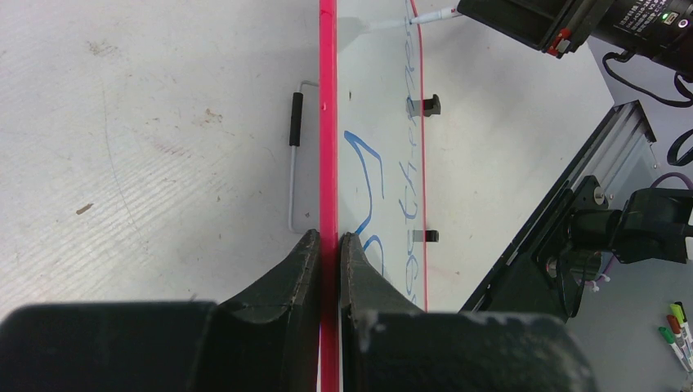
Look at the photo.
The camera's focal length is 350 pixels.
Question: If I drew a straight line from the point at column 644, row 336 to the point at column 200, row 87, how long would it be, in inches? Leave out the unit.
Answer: 32.4

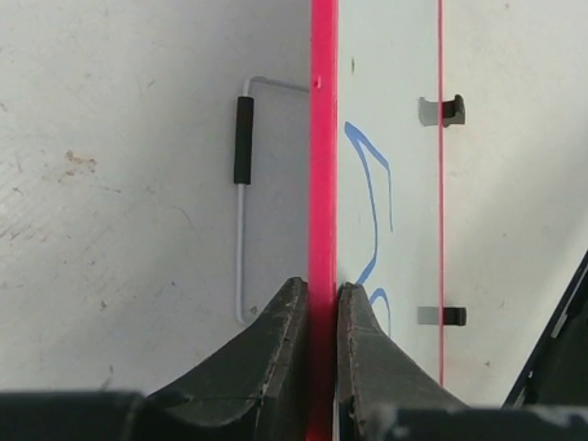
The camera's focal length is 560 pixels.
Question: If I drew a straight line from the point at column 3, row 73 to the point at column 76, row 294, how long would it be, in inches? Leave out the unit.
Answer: 4.5

